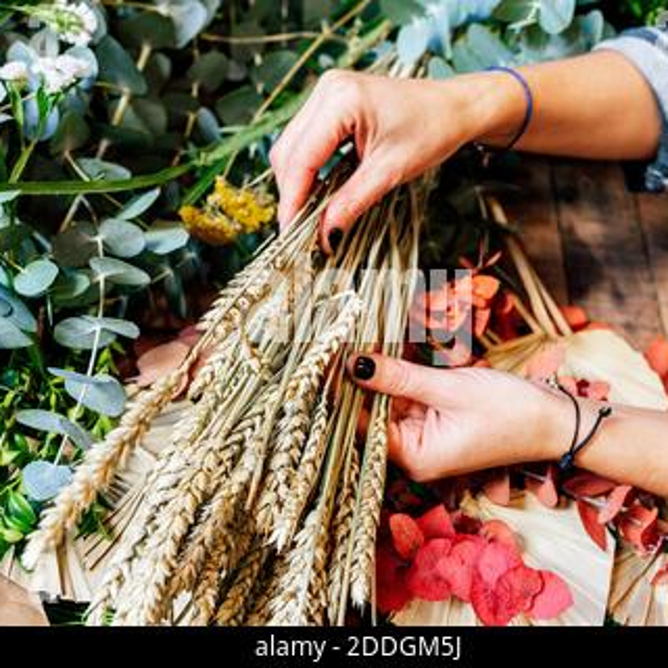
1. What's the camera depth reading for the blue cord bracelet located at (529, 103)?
110.4cm.
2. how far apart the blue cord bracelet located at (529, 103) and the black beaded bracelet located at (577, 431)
26.3cm.
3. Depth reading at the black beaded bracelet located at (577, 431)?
100.5cm.
